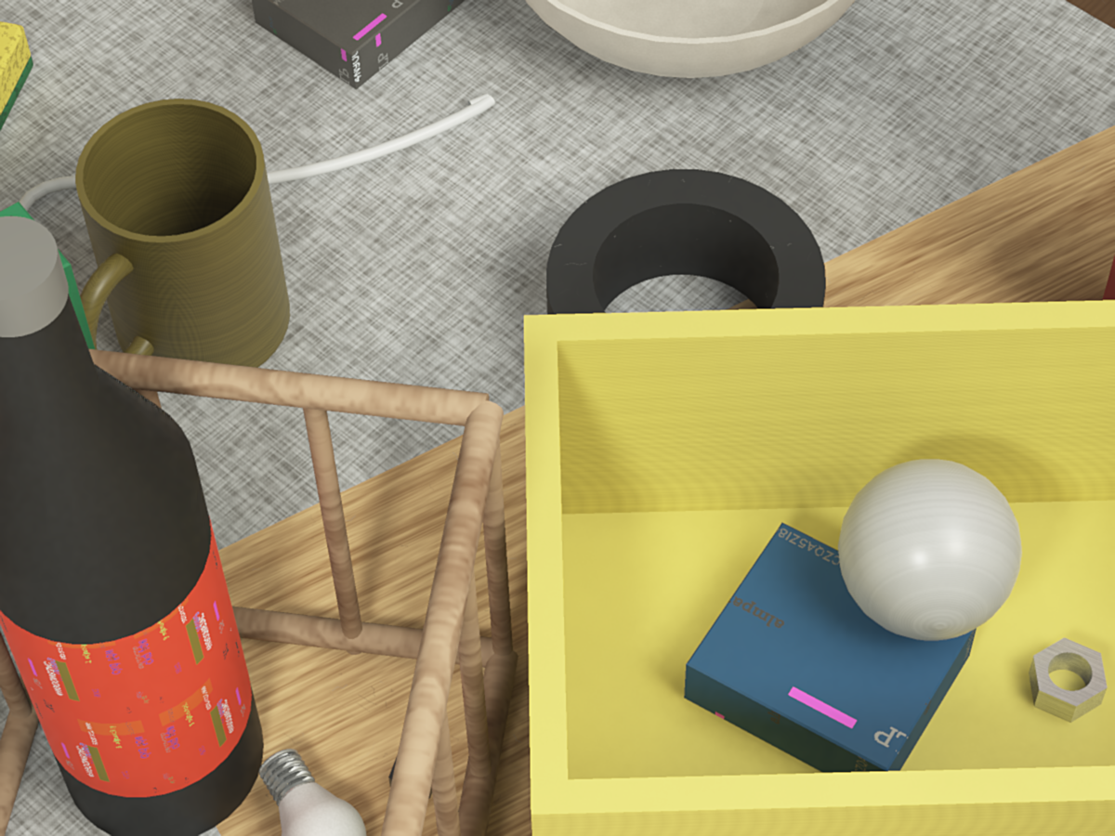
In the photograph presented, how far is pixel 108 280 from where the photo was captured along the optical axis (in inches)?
37.47

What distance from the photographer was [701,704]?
92.8cm

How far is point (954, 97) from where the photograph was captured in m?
1.111

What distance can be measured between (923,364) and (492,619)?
0.186 m

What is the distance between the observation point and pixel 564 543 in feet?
3.196

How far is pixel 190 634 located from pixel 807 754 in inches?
9.60

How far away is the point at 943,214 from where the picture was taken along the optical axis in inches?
42.19

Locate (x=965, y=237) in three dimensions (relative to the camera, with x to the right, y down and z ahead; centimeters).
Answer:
(17.8, -7.9, 106.4)

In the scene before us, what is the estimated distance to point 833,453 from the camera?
3.117ft

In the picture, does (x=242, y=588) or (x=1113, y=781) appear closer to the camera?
(x=1113, y=781)

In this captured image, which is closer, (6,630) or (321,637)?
(6,630)

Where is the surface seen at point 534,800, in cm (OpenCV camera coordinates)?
(-0.7, 12.2, 78.1)

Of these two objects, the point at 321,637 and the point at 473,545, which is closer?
the point at 473,545

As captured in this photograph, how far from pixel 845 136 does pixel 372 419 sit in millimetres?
257

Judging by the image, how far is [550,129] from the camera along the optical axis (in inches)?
43.46

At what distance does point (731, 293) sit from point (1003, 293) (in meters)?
0.117

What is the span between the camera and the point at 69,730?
83.9 centimetres
